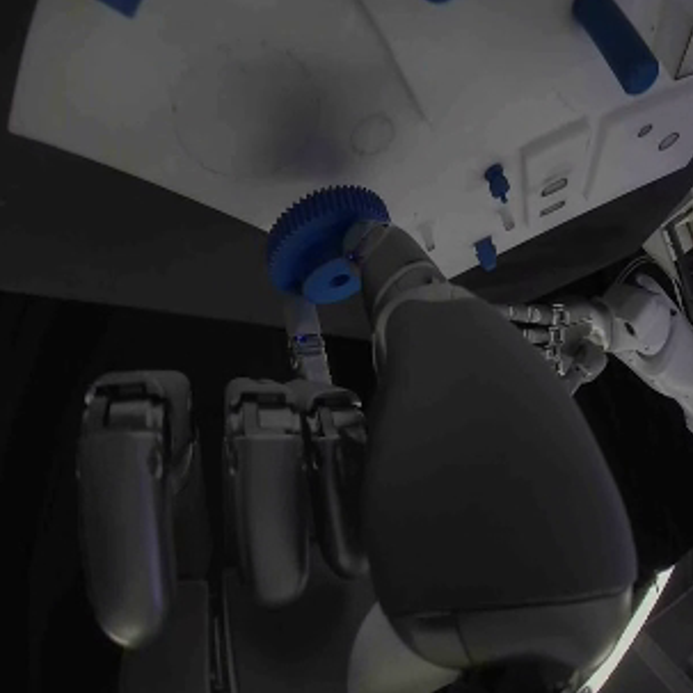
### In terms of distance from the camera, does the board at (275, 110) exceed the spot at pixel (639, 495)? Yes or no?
no

